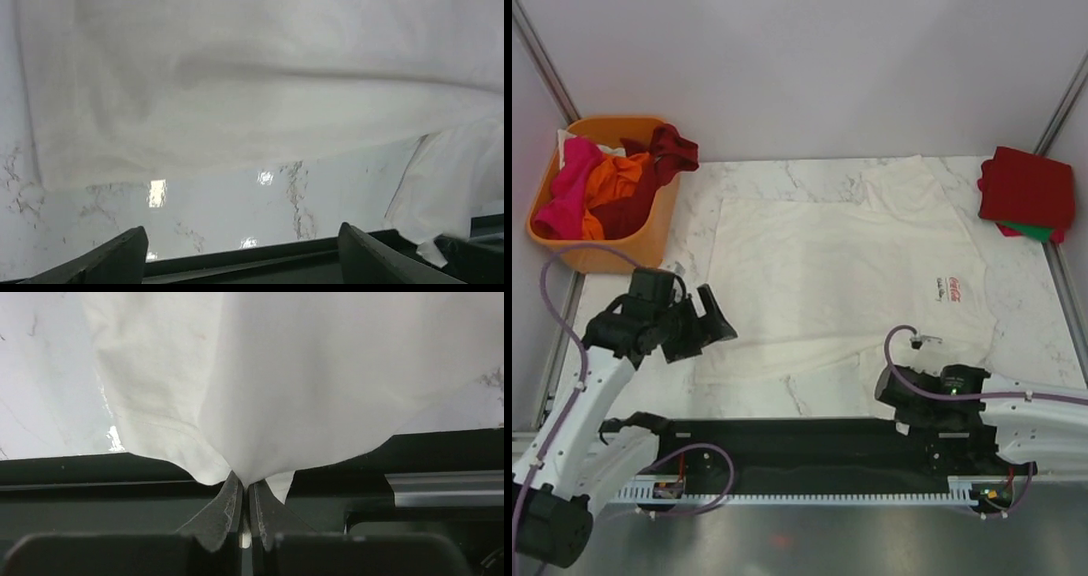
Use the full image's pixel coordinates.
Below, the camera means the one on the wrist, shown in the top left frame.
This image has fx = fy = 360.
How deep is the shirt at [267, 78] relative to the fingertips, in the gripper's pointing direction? 147 mm
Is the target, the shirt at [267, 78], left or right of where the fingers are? right
